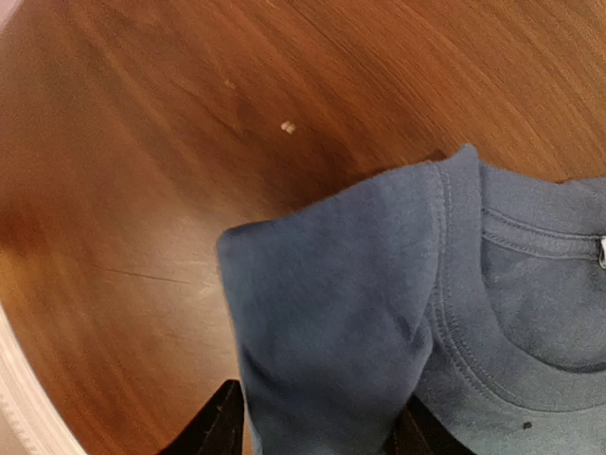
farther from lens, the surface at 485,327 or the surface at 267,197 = The surface at 267,197.
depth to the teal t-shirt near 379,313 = 4.4 inches.
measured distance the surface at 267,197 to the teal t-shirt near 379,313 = 2.8 inches.
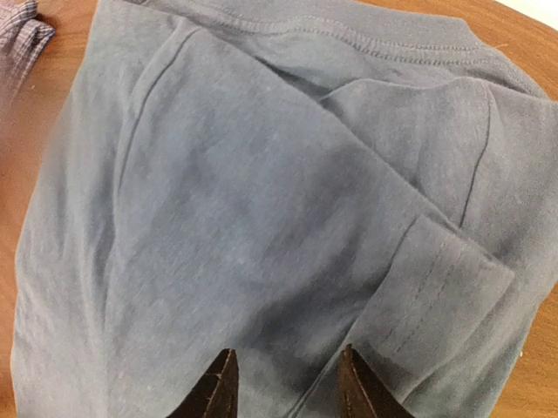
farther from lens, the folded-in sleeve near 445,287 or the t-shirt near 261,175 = The t-shirt.
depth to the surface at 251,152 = 4.5 inches.
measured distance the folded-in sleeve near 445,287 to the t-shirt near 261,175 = 3.1 inches.
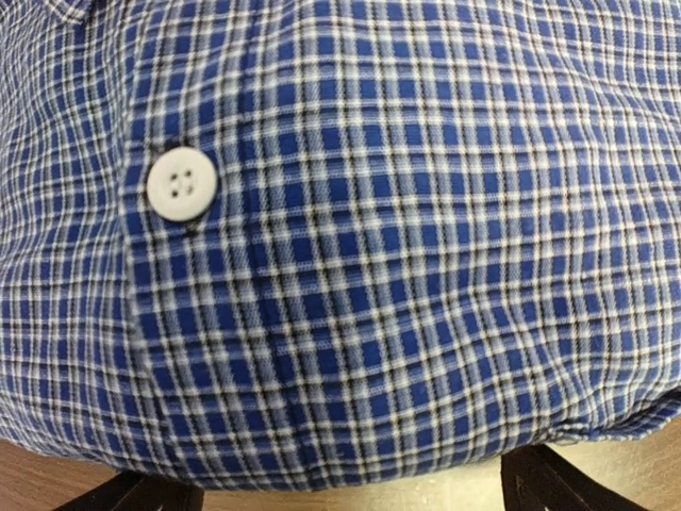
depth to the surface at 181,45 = 2.5 inches.
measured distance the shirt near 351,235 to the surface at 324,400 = 1.3 inches.
